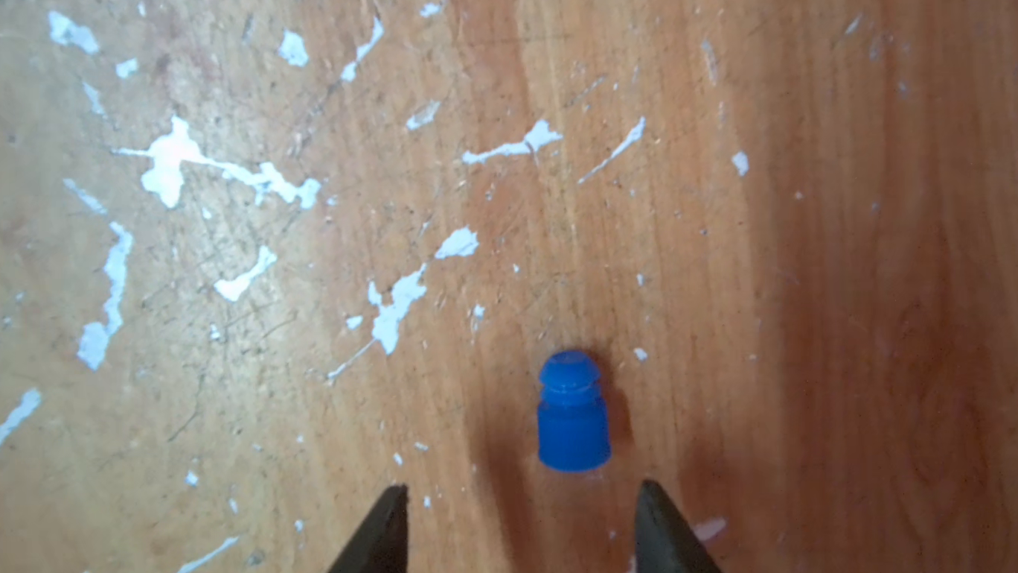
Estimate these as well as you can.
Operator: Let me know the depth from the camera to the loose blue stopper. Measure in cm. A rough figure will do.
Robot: Around 11 centimetres.
